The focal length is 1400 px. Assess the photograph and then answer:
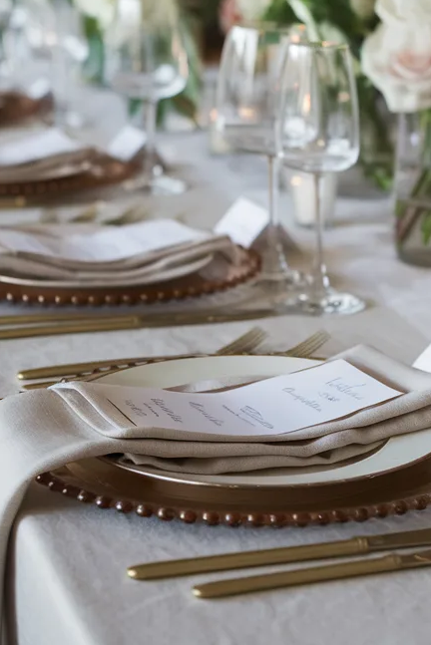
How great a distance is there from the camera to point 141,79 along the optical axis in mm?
1840

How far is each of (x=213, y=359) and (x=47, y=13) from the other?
1.52 metres

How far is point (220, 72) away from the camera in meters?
1.50

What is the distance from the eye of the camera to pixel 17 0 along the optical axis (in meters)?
2.76

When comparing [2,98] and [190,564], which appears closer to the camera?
[190,564]

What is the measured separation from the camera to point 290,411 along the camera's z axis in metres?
0.97

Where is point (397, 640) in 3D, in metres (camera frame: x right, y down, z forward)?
(0.09, 0.16, 0.73)

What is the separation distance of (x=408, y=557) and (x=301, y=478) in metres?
0.09

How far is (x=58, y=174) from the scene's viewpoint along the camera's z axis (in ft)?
6.06

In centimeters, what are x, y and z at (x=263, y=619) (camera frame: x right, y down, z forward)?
(3, 16, 76)

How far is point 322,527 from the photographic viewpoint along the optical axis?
0.86 metres

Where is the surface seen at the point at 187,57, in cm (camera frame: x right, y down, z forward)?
(-4, -37, 195)

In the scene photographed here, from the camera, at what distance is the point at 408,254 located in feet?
5.01

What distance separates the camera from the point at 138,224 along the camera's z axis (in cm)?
153

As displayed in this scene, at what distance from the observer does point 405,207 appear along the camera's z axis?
152cm

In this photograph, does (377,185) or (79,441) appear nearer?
(79,441)

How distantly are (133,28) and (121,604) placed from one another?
3.83 ft

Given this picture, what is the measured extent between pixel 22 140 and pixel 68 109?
50 centimetres

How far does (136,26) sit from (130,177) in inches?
8.4

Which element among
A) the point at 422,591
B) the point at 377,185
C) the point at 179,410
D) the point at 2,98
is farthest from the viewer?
the point at 2,98

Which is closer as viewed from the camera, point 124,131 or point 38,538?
point 38,538

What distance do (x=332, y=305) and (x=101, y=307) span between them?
0.22 metres

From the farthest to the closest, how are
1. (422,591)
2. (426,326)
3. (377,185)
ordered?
(377,185), (426,326), (422,591)
